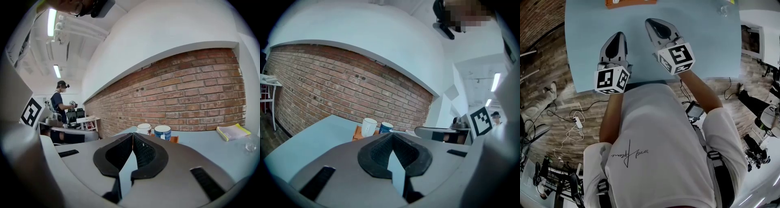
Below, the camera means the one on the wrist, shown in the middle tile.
[INFO] farthest of the surface at (358, 76) and the blue cup at (385, 127): the surface at (358, 76)
[INFO] range to the white cup at (368, 126): 26.9 cm
[INFO] est. distance the surface at (384, 90) to the surface at (384, 116): 28.5 cm
[INFO] the orange tray at (357, 132) camera depth: 29.1 cm
[INFO] distance camera to the surface at (384, 116): 65.7 cm
[INFO] 3D distance between the orange tray at (357, 132) and the white cup at (368, 126): 9.2 cm
[INFO] the surface at (436, 65) z distance from camera: 74.7 cm
